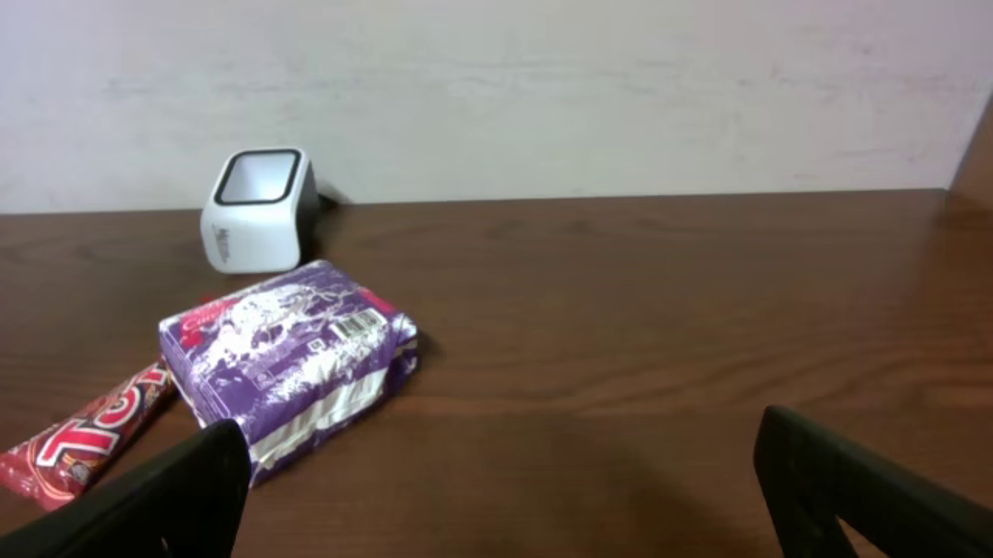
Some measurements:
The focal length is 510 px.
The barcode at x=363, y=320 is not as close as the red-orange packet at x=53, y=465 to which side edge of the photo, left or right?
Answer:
Left.
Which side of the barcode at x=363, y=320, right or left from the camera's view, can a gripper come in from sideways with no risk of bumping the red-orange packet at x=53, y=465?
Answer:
Right.
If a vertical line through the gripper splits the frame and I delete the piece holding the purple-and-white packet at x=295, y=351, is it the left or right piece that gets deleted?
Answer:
Left.
